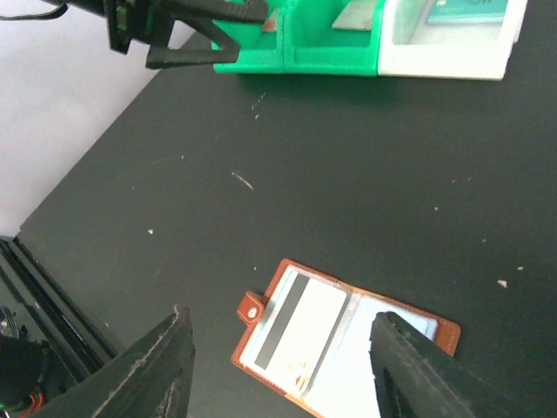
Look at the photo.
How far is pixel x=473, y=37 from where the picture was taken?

0.398m.

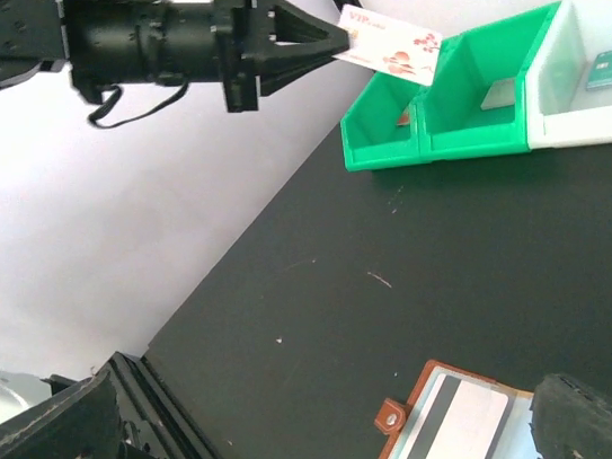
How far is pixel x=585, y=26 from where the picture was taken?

0.472m.

